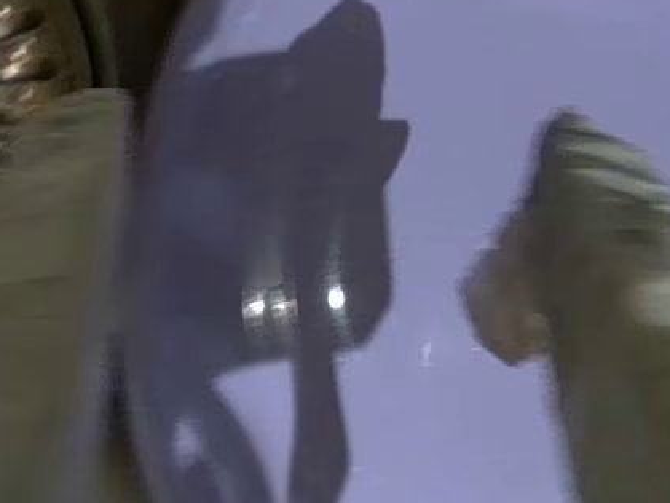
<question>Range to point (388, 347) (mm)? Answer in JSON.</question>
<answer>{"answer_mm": 211}</answer>
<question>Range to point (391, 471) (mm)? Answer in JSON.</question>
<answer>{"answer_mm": 217}</answer>
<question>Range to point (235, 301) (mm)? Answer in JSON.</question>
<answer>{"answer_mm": 193}</answer>
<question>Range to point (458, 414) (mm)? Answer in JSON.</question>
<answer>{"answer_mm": 224}</answer>
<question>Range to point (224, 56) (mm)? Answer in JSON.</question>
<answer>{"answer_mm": 179}</answer>
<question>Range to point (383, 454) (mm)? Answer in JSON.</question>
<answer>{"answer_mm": 215}</answer>
